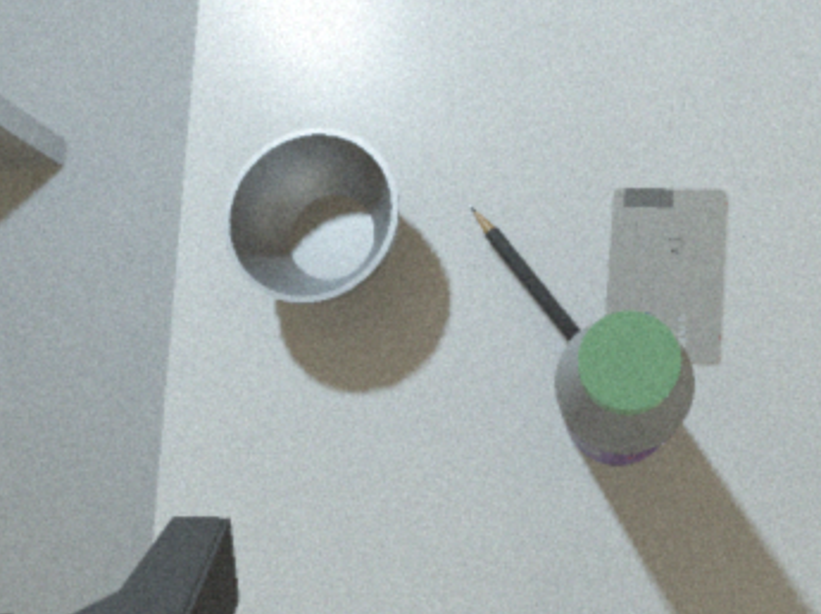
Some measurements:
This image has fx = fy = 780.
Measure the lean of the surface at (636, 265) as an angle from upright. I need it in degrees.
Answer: 90 deg.
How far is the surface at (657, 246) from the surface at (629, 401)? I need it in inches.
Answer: 6.8 inches.
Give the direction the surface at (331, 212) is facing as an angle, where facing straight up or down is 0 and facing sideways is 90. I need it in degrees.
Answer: 0 deg.
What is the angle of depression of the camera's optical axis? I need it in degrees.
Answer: 70 deg.
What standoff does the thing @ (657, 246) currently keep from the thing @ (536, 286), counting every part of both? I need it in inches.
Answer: 0.2 inches.
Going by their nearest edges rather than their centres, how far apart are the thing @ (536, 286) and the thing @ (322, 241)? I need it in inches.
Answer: 1.5 inches.
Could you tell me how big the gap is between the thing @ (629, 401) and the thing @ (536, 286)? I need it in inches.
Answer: 0.3 inches.
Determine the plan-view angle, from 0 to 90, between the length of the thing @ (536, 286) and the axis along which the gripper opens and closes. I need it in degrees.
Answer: 53 deg.
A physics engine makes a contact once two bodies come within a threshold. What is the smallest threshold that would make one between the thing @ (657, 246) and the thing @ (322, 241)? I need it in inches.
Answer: 4.1 inches.
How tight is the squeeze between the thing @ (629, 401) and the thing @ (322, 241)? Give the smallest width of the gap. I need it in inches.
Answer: 4.1 inches.
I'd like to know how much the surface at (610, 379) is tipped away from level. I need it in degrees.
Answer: 0 deg.
